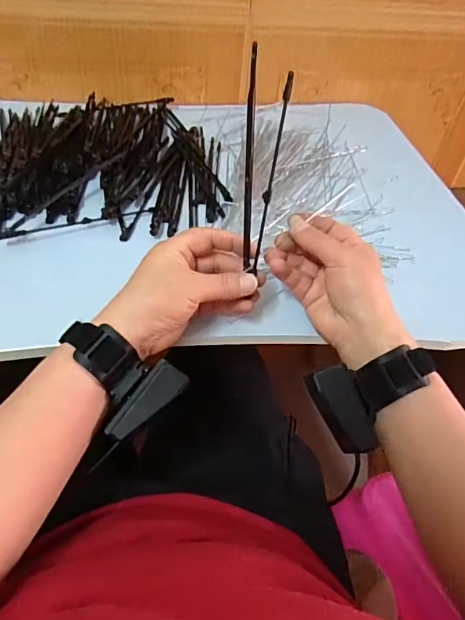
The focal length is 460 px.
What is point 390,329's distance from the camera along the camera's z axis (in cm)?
37.3

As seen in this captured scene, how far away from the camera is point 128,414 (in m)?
0.352

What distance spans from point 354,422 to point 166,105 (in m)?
0.551

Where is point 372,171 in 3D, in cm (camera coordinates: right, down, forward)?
(18.9, -18.7, 62.5)

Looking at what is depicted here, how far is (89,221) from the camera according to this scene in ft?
1.635

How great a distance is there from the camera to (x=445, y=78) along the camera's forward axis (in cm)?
76.2

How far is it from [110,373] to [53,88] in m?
0.519

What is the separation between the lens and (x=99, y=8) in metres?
0.626

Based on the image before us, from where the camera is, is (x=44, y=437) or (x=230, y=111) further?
(x=230, y=111)

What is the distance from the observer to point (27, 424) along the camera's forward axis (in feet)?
1.001

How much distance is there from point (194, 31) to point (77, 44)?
0.164m

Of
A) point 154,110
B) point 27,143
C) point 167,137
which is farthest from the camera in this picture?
point 154,110

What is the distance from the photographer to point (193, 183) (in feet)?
1.860

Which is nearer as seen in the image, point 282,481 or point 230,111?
point 282,481

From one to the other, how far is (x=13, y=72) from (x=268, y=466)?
2.059 ft

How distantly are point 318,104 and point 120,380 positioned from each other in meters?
0.601

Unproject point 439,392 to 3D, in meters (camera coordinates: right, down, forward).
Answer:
(0.156, 0.062, 0.350)

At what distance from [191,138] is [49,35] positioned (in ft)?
0.783

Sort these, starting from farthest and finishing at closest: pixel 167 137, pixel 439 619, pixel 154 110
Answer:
1. pixel 154 110
2. pixel 167 137
3. pixel 439 619

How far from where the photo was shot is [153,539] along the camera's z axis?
342 millimetres

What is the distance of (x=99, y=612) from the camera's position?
0.238 meters

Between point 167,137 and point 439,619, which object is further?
point 167,137

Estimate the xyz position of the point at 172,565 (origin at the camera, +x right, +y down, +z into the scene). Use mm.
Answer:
(-38, 164, 295)
